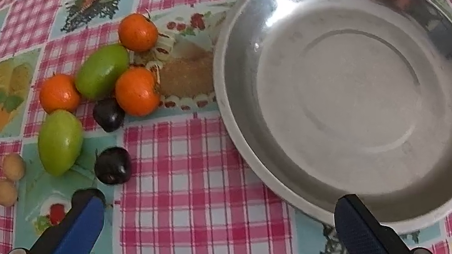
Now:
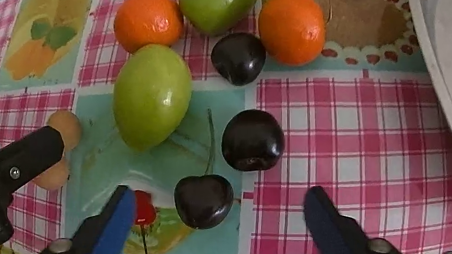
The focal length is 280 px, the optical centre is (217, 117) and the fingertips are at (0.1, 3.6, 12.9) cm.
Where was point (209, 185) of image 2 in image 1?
[89, 195]
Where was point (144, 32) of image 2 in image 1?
[54, 102]
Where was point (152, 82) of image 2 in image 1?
[56, 134]
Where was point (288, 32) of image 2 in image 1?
[127, 96]
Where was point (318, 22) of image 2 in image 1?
[147, 87]
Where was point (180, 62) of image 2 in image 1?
[73, 120]
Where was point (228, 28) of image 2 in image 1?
[106, 95]
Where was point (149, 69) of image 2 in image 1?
[54, 126]
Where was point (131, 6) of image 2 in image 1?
[47, 85]
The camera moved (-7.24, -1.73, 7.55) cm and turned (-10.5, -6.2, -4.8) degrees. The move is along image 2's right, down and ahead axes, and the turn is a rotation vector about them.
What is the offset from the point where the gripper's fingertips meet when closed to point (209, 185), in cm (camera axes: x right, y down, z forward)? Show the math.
Match in image 1: (89, 195)
Lens distortion: too large to triangulate
Depth by eye: about 12.1 cm
Right of the camera = (x - centre x) * depth / focal length = (209 - 217) * 12.1 / 280 = -0.3 cm
Down from the camera = (y - centre y) * depth / focal length = (185 - 117) * 12.1 / 280 = 2.9 cm
Offset = (right, down, depth) - fingertips = (-0.3, 2.9, 12.1) - (0.1, 3.6, 12.9) = (-0.4, -0.7, -0.8) cm
Between the fingers? yes
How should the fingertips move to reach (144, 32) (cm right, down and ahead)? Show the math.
Match in image 1: (54, 102)
Lens distortion: too large to triangulate
Depth by eye: about 13.7 cm
Right of the camera: about -3.7 cm
Down from the camera: about -4.4 cm
Offset = (right, down, depth) - fingertips = (-3.7, -4.4, 13.7) - (0.1, 3.6, 12.9) = (-3.8, -8.0, 0.8) cm
Between the fingers? no
